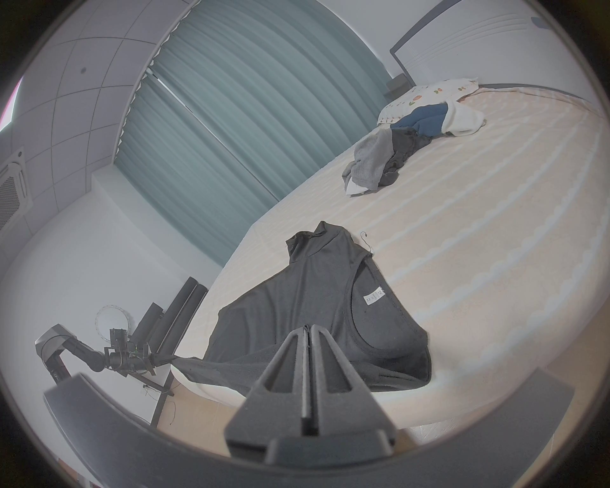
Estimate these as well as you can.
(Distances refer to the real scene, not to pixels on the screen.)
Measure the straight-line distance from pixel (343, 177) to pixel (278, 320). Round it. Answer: 53 cm
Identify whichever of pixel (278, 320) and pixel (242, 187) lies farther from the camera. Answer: pixel (242, 187)
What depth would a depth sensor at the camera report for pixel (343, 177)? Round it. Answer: 59 cm
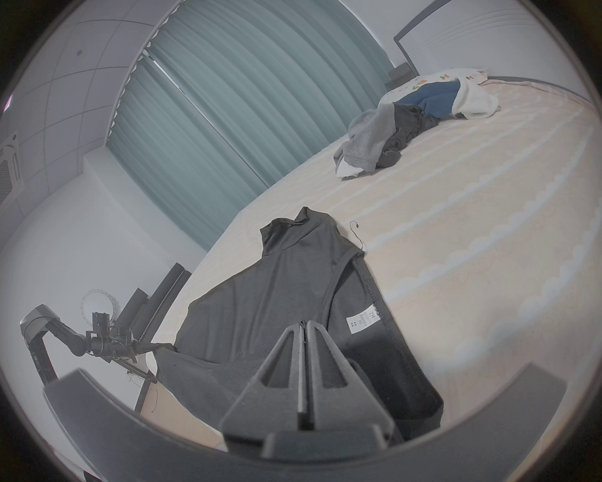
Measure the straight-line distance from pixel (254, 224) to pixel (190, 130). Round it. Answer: 167 cm
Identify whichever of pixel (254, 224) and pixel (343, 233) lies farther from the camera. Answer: pixel (254, 224)
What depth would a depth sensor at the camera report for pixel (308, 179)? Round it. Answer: 70 cm
